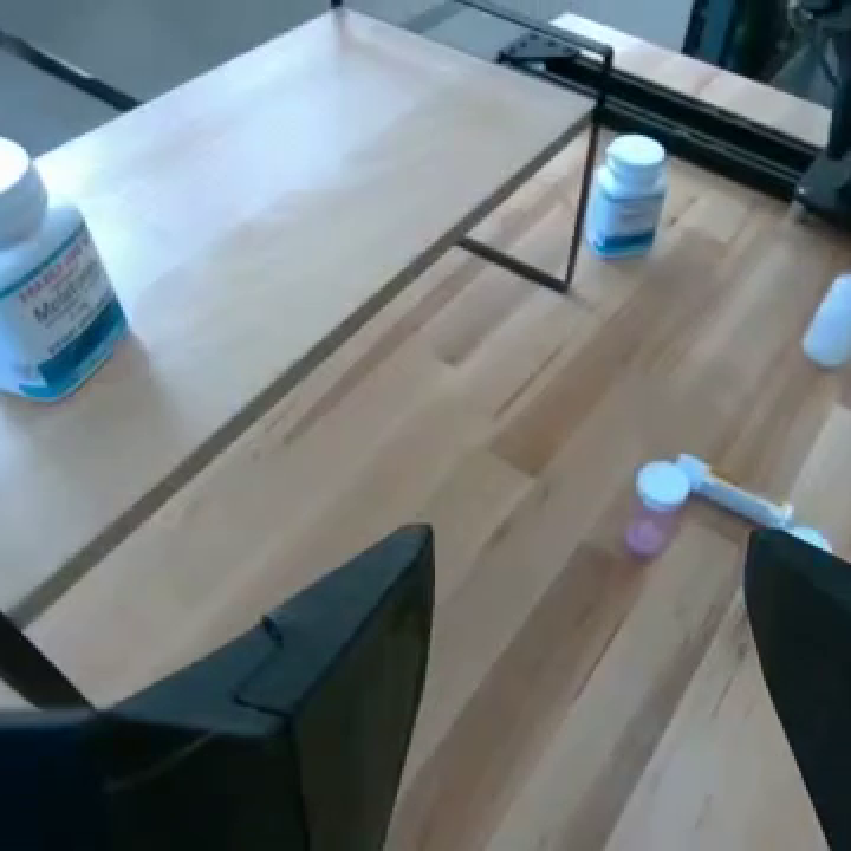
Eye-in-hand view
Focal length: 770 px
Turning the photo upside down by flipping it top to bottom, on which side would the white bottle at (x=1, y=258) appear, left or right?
Left.

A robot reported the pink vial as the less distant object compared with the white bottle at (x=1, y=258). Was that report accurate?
No.

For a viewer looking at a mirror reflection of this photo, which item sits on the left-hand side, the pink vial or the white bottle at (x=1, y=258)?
The pink vial.

